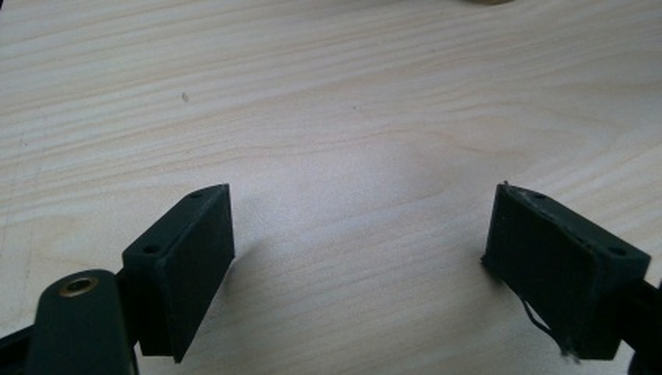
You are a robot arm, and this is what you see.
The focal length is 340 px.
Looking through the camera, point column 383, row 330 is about 9.4 centimeters away.
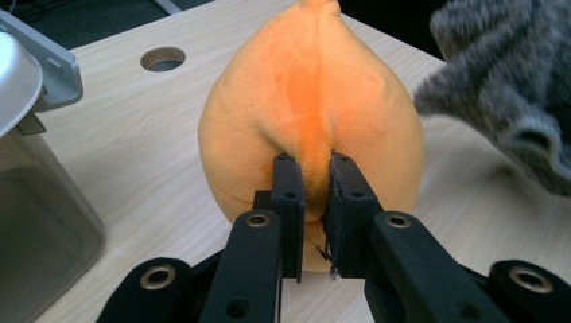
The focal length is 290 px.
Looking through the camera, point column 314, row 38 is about 10.4 centimeters away.
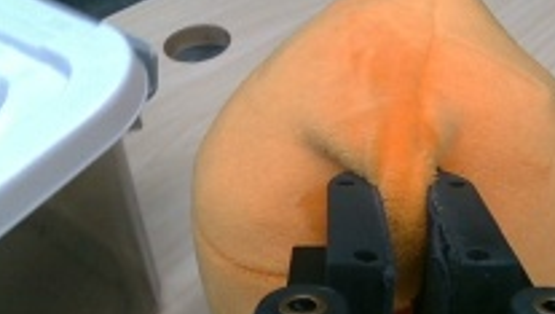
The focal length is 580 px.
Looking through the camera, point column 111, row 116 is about 18.2 centimeters away.
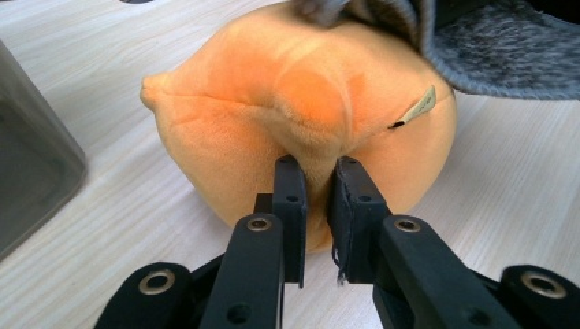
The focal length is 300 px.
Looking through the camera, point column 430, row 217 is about 18.6 centimeters away.
